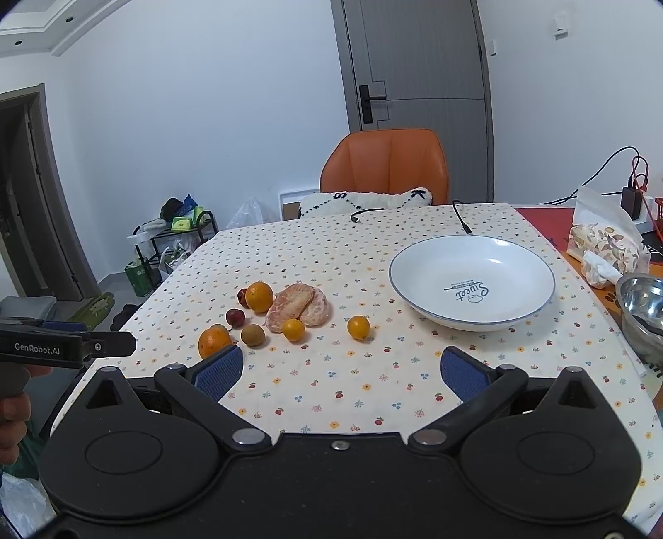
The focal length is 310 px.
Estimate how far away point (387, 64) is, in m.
1.488
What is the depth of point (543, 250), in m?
0.433
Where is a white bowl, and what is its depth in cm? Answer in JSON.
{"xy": [470, 283], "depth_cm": 38.5}
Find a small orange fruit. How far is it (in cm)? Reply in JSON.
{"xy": [259, 296], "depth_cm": 38.9}
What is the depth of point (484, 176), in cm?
177.1
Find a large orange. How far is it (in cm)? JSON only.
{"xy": [215, 337], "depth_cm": 30.7}
